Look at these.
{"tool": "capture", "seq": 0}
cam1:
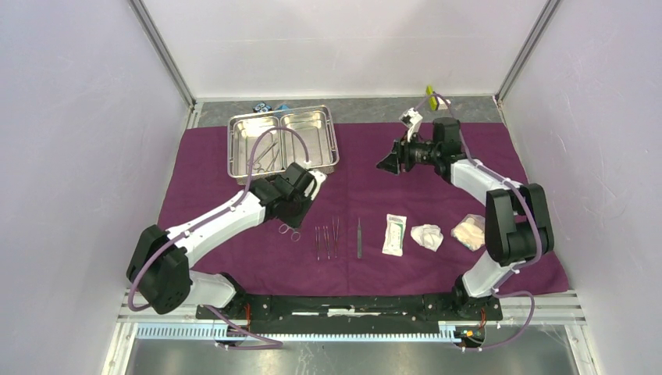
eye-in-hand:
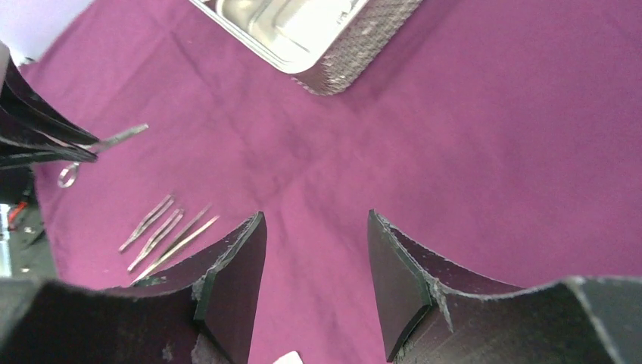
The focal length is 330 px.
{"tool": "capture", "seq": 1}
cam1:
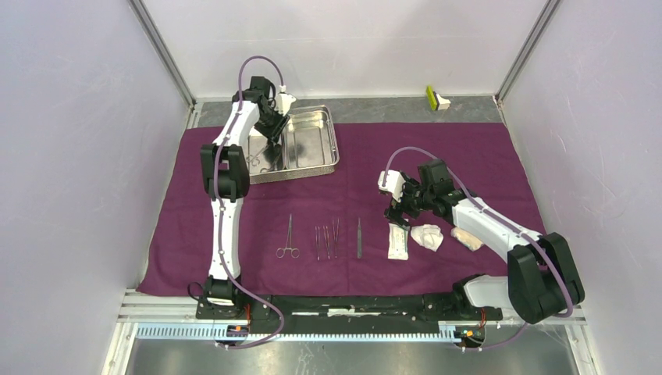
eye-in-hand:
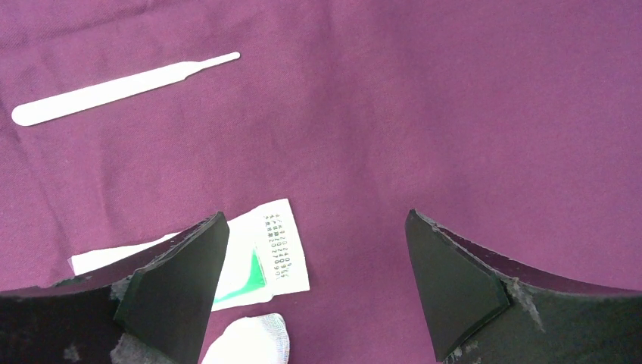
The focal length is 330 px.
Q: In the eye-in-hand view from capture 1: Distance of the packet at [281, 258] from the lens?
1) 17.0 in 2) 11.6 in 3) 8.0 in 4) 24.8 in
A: 3)
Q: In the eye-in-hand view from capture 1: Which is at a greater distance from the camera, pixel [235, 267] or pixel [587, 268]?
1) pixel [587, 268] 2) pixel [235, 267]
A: 1)
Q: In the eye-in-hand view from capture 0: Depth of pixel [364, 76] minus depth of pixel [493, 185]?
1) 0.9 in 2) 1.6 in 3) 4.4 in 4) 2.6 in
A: 4)
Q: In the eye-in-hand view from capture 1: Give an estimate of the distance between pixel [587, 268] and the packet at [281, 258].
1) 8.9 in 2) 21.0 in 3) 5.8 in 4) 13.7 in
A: 1)
